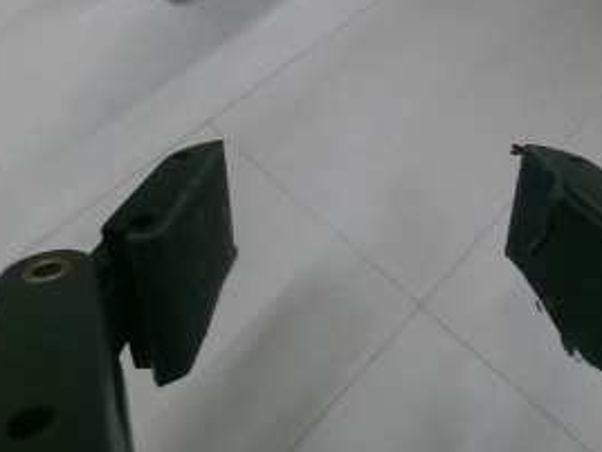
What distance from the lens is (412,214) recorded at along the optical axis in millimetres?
149

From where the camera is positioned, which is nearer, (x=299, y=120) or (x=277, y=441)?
(x=277, y=441)

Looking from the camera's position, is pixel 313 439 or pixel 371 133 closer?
pixel 313 439

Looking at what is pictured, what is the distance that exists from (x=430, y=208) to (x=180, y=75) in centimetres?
10.0

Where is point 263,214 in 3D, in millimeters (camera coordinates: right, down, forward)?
(-11, -3, 150)

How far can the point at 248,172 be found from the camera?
158 millimetres

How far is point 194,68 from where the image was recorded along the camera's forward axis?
0.180 metres

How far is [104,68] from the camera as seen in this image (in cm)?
18.1

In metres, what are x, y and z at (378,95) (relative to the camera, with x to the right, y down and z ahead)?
(0.028, -0.046, 0.171)

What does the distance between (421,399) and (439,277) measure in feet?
0.113

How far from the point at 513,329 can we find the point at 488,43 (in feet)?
0.368

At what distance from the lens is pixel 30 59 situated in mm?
184

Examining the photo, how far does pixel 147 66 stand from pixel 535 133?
0.140m

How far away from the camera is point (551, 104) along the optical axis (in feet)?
0.547

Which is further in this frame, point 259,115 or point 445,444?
point 259,115

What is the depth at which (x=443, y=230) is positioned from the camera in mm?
145

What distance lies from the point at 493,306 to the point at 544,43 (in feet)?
0.368

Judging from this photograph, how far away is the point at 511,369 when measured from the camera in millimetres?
126

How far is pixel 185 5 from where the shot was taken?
0.641 feet

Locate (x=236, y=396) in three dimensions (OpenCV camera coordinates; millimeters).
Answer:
(-16, 43, 126)

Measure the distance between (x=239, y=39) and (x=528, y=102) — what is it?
109 mm

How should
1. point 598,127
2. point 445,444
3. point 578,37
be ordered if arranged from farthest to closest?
point 578,37, point 598,127, point 445,444

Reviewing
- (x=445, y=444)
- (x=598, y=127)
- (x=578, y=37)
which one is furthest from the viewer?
(x=578, y=37)
